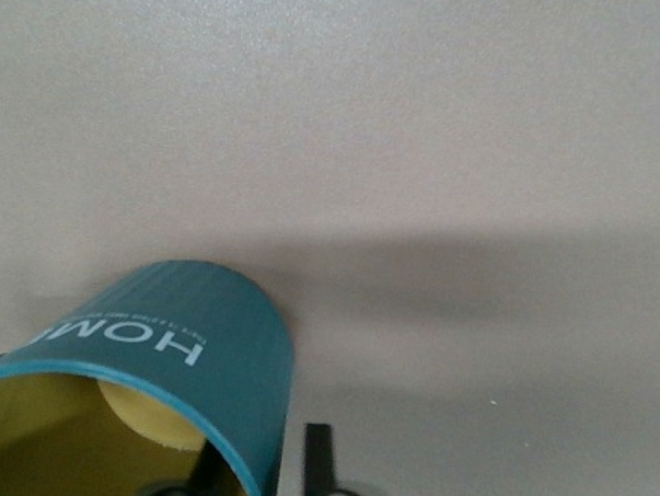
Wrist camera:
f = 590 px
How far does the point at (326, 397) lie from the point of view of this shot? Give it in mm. 212 mm from the camera.
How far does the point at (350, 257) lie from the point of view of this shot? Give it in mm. 201 mm from the camera.
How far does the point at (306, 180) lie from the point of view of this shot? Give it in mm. 195 mm from the camera.
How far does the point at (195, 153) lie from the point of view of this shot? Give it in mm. 194 mm from the camera.
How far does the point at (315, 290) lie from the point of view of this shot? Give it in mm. 203 mm from the camera.
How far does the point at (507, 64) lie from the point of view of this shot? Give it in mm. 186 mm from the camera.
